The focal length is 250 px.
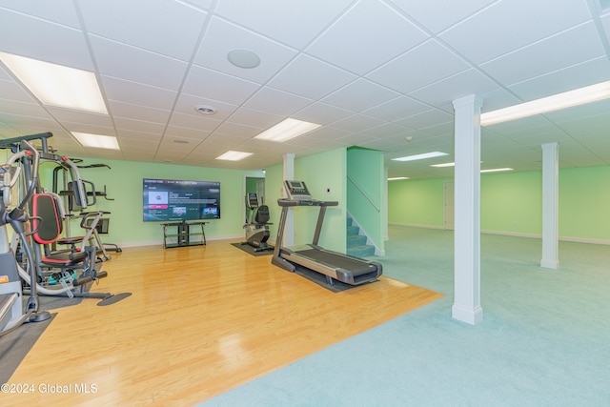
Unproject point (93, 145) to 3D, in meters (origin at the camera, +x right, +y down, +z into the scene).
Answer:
(-4.23, -1.16, 5.01)

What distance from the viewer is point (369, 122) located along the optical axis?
3.54 metres

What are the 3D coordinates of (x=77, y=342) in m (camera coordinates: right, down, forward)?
(-2.03, 1.25, 2.24)

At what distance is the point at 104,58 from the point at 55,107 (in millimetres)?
1657

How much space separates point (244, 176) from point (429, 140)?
599 centimetres

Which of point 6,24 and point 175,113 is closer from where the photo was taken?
point 6,24

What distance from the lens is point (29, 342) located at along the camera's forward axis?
222cm

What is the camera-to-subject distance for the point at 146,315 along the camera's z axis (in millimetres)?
2783

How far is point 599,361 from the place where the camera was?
1.98 metres

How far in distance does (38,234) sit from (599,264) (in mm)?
9306

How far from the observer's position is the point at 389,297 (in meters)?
3.30

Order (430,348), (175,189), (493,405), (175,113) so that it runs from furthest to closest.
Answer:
(175,189)
(175,113)
(430,348)
(493,405)

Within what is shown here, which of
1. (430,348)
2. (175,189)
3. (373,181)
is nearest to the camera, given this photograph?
(430,348)

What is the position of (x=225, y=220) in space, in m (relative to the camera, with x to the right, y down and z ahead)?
(-2.62, 0.56, 8.23)

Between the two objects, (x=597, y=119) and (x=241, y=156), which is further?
(x=241, y=156)

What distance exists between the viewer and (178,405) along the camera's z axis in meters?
1.57

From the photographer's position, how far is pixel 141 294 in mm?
3395

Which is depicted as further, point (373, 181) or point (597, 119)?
point (373, 181)

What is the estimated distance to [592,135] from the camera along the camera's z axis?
409 centimetres

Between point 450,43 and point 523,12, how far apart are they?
15.5 inches

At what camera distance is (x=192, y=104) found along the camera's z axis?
2883mm

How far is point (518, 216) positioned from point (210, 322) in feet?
34.7

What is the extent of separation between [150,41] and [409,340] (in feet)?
10.5
